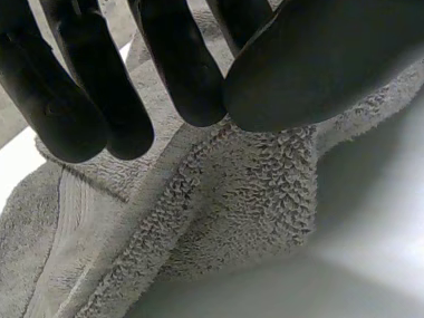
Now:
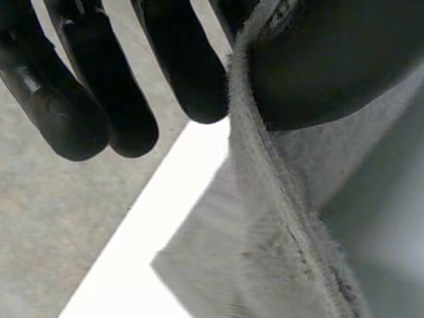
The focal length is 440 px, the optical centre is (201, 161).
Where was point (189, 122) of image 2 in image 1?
[8, 143]
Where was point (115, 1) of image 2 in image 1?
out of view
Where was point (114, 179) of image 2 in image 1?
out of view
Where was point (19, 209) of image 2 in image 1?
out of view
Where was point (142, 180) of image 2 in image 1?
out of view
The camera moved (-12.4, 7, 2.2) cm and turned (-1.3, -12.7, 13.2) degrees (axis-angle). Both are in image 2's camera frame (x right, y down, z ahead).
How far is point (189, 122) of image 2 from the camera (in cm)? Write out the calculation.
Match in image 1: (8, 143)
Lens distortion: small
Without the rotation = (8, 143) rotated by (1.3, 12.7, -13.2) degrees = (115, 165)
Disparity in x = 115 - 189 = -74 px
Pixels from centre = 115 - 201 = -86 px
Depth = (focal length * move right - pixels from centre * move ahead) / disparity = (440 * (-12.4) - (-86) * 2.2) / (-74) = (-5456 - (-189.2)) / (-74) = -5266.8 / (-74) = 71.2 cm
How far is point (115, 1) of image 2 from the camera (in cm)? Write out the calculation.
Match in image 1: out of view, so can't triangulate
Depth: about 64.7 cm
